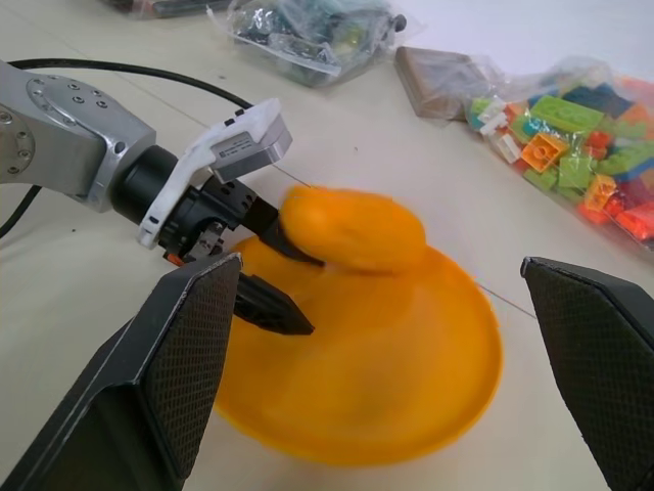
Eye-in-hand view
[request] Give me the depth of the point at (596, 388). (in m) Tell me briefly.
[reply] Maybe 0.073 m.
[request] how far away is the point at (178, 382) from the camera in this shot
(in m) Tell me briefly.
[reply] Approximately 0.066 m.
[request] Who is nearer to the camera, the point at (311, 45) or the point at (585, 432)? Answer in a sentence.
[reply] The point at (585, 432) is nearer the lens.
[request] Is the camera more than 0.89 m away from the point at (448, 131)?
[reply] No.
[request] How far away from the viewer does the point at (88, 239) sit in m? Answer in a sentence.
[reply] It's about 0.287 m away.
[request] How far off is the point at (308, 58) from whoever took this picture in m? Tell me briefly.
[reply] Approximately 0.503 m.
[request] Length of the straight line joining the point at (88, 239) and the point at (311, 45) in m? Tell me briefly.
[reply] Estimated: 0.370 m.
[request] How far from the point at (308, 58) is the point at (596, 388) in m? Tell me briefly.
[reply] Close to 0.507 m.
